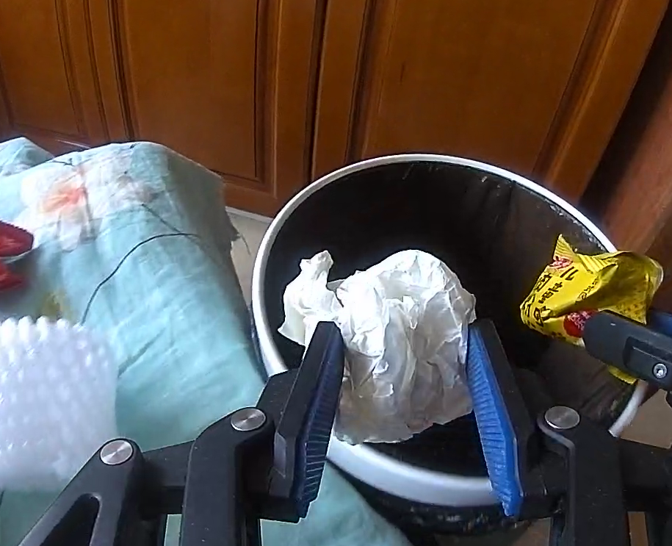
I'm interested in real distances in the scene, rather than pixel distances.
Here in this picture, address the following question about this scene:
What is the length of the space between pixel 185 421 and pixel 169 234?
10.5 centimetres

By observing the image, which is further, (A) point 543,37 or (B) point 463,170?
(A) point 543,37

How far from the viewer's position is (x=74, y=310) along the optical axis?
19.6 centimetres

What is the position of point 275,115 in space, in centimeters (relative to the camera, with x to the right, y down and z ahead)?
(-10.3, -24.8, 69.5)

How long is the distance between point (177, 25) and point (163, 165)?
0.47 metres

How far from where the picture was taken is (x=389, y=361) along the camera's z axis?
4.30 inches

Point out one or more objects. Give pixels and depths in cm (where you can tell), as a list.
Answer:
- crumpled white paper wad [398,340]: 11.0 cm
- light green floral cloth [163,274]: 21.4 cm
- yellow wrapper [589,289]
- white foam net [23,399]
- round bin [280,223]

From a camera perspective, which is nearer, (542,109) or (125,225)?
(125,225)

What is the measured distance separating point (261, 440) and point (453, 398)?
0.06m

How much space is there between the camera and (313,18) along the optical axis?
559 millimetres

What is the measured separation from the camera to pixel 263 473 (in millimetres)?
74

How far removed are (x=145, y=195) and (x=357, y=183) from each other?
12.6cm

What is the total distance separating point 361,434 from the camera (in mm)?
118

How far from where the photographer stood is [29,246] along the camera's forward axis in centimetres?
20.8

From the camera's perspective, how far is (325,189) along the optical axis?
221mm

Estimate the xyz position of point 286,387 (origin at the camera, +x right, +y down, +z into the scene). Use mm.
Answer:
(-11, 24, 93)

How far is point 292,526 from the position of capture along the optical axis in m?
0.15

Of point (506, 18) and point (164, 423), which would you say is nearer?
point (164, 423)
